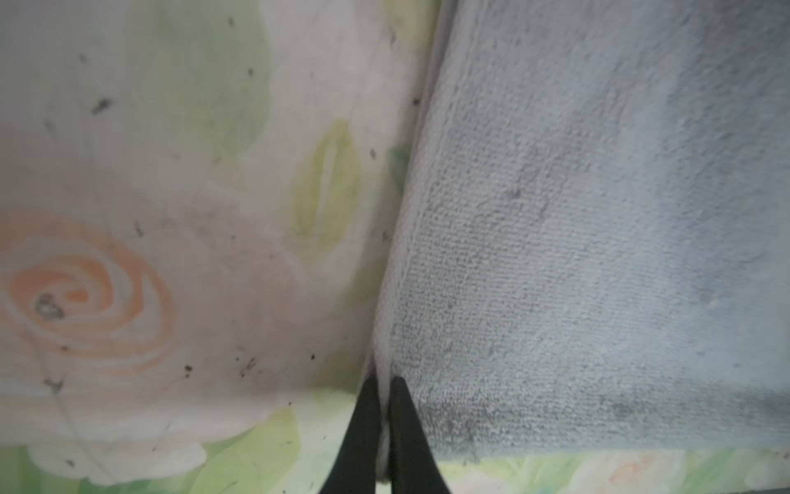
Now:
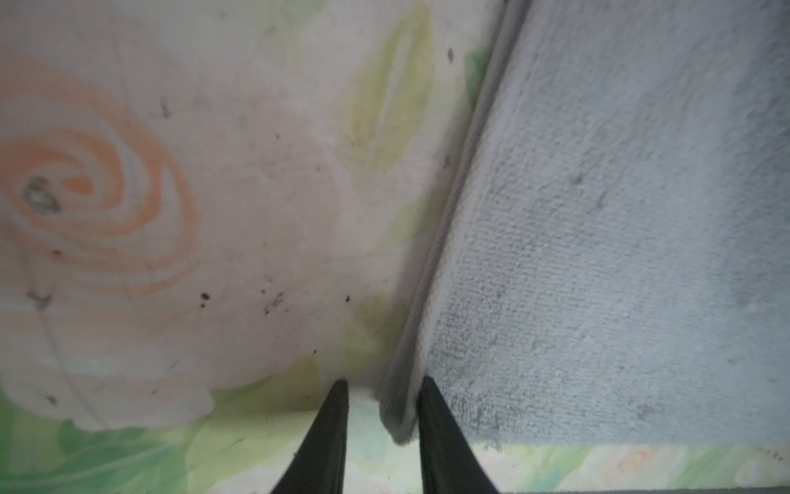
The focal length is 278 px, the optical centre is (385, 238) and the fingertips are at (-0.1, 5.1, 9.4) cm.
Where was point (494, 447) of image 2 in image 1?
[473, 461]
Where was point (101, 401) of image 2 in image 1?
[111, 461]
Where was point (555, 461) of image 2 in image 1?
[542, 479]
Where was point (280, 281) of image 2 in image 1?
[251, 349]
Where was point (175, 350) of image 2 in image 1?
[168, 413]
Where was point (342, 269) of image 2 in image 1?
[304, 333]
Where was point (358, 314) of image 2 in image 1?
[325, 368]
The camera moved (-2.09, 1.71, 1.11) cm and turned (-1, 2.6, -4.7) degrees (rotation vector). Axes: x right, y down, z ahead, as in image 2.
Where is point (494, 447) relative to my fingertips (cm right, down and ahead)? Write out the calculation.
Match in image 1: (473, 461)
Lens distortion: small
Without the rotation = (473, 461) rotated by (1, -2.6, 4.7) degrees = (440, 456)
Shift in x = 440 − 494 = -54 px
Pixels from centre = 440 − 385 = 55 px
Depth = (focal length × move right − pixels from centre × move ahead) ÷ shift = (278 × (-2.09) − 55 × 1.11) ÷ (-54) = (-581.02 − 61.05) ÷ (-54) = -642.07 ÷ (-54) = 11.9 cm
Right of the camera ≈ 4.7 cm
Down from the camera ≈ 8.4 cm
Offset = (right, down, depth) − fingertips = (4.7, 8.4, 11.9) − (-0.1, 5.1, 9.4) = (4.8, 3.3, 2.5) cm
Would the fingertips close on that exact spot? no
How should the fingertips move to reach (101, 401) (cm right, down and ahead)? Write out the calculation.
Match in image 1: (111, 461)
Lens distortion: small, but non-square pixels can throw off triangulation
Depth by eye ≈ 7.9 cm
Right of the camera ≈ -8.1 cm
Down from the camera ≈ 4.4 cm
Offset = (right, down, depth) − fingertips = (-8.1, 4.4, 7.9) − (-0.1, 5.1, 9.4) = (-8.0, -0.7, -1.5) cm
Would the fingertips close on that exact spot? no
